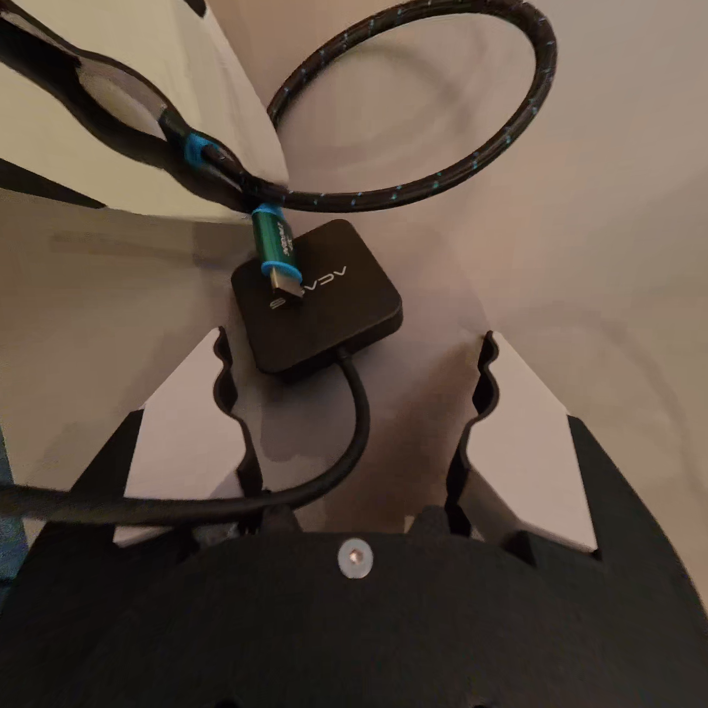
<question>From the camera's point of view, is the surface at <524, 666> more than 0.09 m away? (Y/N)</question>
<answer>N</answer>
<question>From the camera's point of view, is the surface at <172, 166> more than 0.3 m away? (Y/N)</question>
<answer>N</answer>
<question>From the camera's point of view, is the surface at <203, 205> more than 0.05 m away? (Y/N)</question>
<answer>Y</answer>
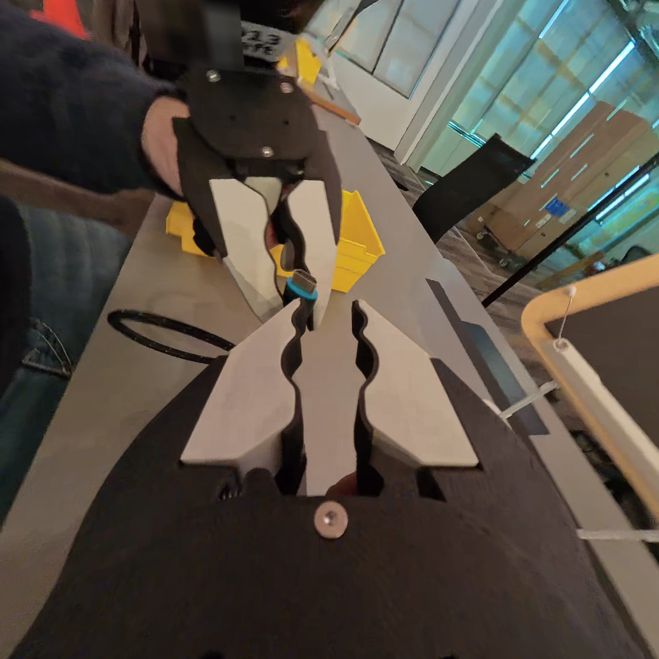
<question>From the camera's point of view, is the surface at <112, 29> more than 3 m away? (Y/N)</question>
<answer>N</answer>
<question>From the camera's point of view, is the surface at <582, 649> more than 0.015 m away? (Y/N)</question>
<answer>Y</answer>
<question>From the camera's point of view, is the surface at <171, 396> more than 0.6 m away? (Y/N)</question>
<answer>N</answer>
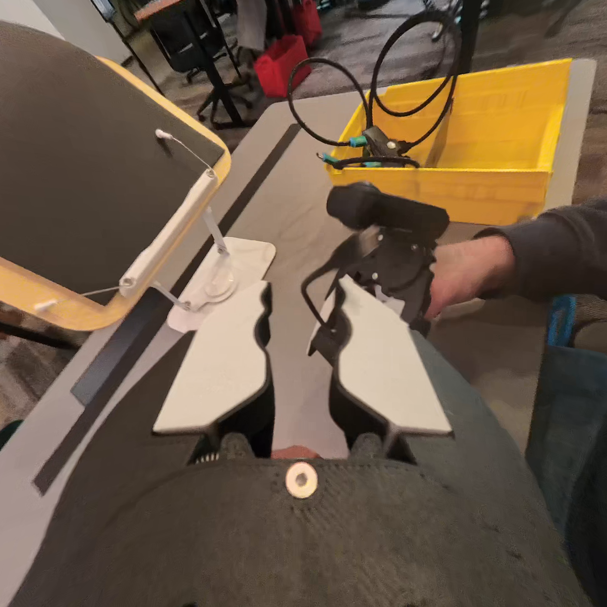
<question>From the camera's point of view, is the surface at <462, 91> more than 0.2 m away? (Y/N)</question>
<answer>Y</answer>
<question>From the camera's point of view, is the surface at <75, 392> more than 0.2 m away? (Y/N)</question>
<answer>Y</answer>
<question>From the camera's point of view, is the surface at <140, 167> more than 0.2 m away? (Y/N)</question>
<answer>Y</answer>
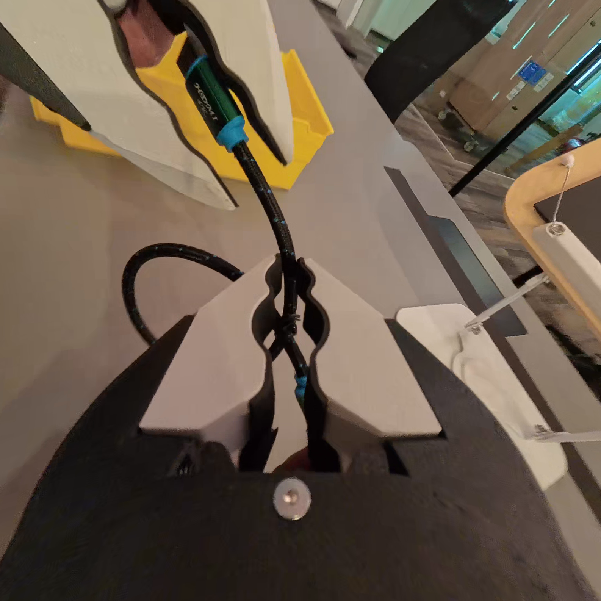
<question>From the camera's point of view, is the surface at <57, 593> more than 0.03 m away? (Y/N)</question>
<answer>Y</answer>
<question>From the camera's point of view, is the surface at <243, 54> more than 0.053 m away? (Y/N)</question>
<answer>Y</answer>
<question>From the camera's point of view, is the surface at <62, 324> more than 0.09 m away? (Y/N)</question>
<answer>Y</answer>
